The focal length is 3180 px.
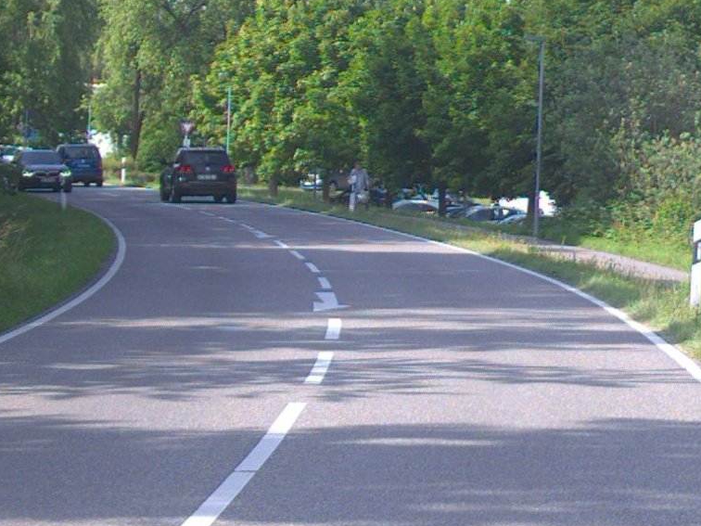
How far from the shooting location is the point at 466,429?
20417 mm

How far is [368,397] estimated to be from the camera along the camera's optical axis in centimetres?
2340

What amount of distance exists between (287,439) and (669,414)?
3.44 m

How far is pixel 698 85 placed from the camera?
247ft

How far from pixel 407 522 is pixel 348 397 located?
8.62m

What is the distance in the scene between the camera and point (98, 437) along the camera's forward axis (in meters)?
19.4

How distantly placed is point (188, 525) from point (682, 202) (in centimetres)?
5608

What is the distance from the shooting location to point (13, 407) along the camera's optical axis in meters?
22.0

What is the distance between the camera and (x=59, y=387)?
2453 centimetres

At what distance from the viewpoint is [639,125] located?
75.4m

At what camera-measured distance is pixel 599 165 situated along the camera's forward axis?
75002 mm

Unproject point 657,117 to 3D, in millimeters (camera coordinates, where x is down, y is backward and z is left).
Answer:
(-3440, -75223, -7301)

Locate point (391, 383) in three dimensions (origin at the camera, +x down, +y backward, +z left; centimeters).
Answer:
(94, -2494, -32)

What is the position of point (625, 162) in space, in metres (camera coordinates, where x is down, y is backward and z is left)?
(-2.36, -74.86, -6.49)

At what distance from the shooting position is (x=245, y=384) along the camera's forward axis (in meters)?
24.6
